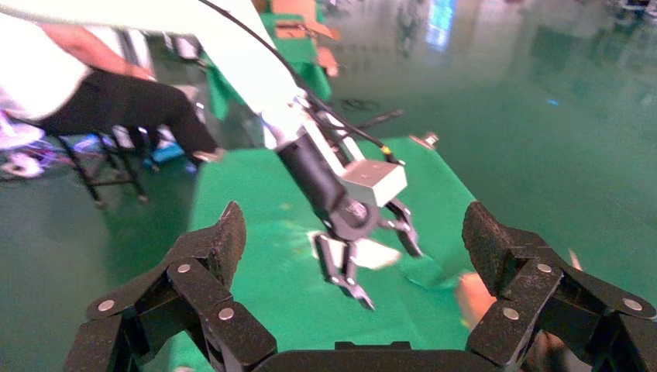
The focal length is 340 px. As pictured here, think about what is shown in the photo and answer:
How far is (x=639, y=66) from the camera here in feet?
9.930

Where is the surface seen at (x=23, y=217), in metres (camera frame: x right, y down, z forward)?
(-1.489, 0.134, 1.622)

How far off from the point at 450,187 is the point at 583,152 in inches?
69.21

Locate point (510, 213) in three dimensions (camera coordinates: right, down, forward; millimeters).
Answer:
(855, 113, 1596)

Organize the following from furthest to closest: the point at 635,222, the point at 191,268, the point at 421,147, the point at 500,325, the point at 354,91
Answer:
the point at 354,91, the point at 635,222, the point at 421,147, the point at 191,268, the point at 500,325

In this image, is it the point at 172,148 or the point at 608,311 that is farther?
the point at 172,148

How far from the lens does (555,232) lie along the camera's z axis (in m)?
1.511

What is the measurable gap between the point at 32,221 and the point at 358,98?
6.675ft

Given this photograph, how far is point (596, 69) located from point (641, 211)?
2016 millimetres

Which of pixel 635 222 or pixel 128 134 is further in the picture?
pixel 128 134

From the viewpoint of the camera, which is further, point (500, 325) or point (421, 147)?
point (421, 147)

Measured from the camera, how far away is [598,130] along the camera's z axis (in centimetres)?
218.3

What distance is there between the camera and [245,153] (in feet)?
2.758

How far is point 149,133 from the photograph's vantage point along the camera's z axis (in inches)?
71.72

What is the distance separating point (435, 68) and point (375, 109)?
1.002 meters

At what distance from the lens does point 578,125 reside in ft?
7.311

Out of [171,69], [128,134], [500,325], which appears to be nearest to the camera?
[500,325]

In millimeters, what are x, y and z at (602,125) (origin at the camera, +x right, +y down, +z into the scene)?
(1811, -431, 2230)

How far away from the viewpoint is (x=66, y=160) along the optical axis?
1.979 metres

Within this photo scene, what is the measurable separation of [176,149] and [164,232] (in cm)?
60.5

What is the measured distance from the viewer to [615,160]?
6.329 ft

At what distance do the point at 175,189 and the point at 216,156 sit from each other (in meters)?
1.133

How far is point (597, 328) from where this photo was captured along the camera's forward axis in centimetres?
8.9
